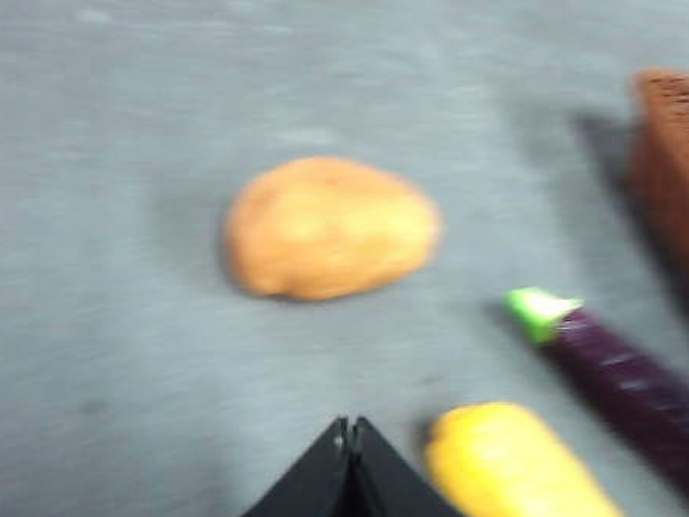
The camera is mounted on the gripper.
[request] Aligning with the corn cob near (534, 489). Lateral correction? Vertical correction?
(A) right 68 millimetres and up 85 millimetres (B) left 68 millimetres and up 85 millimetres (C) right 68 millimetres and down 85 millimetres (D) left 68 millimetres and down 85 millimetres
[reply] C
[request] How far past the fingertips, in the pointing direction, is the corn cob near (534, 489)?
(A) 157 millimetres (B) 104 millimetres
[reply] B
